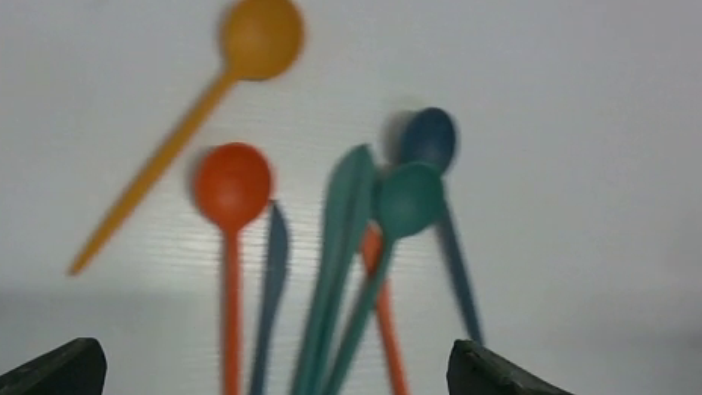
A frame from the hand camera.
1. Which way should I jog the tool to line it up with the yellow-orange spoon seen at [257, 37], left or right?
It's left for the yellow-orange spoon seen at [257, 37].
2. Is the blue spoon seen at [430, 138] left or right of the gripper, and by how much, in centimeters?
For the blue spoon seen at [430, 138]: 8.2 cm right.
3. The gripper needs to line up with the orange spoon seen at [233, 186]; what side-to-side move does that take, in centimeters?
2.6 cm left to line up with the orange spoon seen at [233, 186].
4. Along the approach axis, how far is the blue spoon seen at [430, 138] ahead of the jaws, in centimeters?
19.4 cm in the pointing direction.
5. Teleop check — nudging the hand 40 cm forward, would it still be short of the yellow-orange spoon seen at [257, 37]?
No.
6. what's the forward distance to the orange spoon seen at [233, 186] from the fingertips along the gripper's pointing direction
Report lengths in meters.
0.150 m more.
